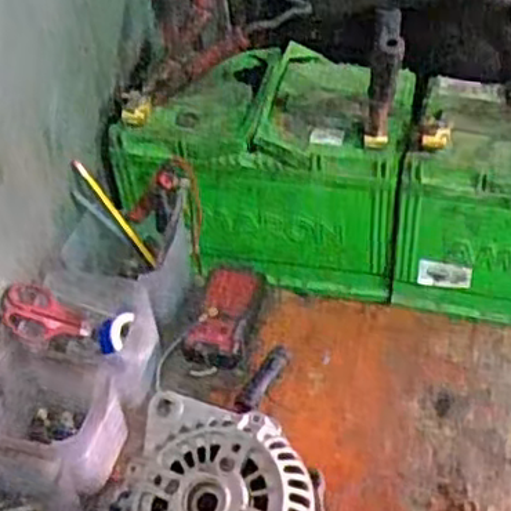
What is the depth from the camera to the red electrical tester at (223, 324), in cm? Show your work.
Opposite edges: (243, 268), (207, 366)
Physical size parallel to the image plane: about 10.3 cm
Apparent size = sqrt((243 - 207)^2 + (366 - 268)^2) = 104 px
Focal length: about 880 px
Depth = focal length * physical size / apparent size = 880 * 10.3 / 104 = 87.2 cm
